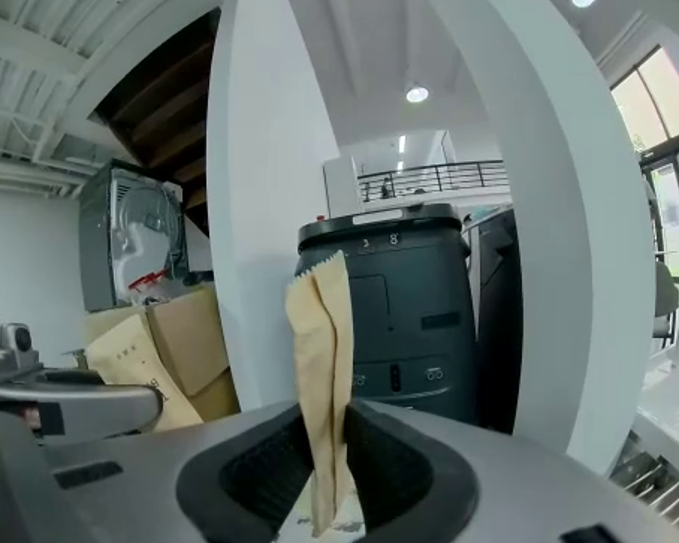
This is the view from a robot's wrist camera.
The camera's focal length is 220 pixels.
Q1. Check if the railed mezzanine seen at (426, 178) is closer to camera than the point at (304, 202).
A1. no

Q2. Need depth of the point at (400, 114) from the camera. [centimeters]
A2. The distance between the lens and the point at (400, 114) is 476.2 centimeters.

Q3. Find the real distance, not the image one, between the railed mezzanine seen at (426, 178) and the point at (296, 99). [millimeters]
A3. Straight-line distance, the railed mezzanine seen at (426, 178) to the point at (296, 99): 4716 millimeters.

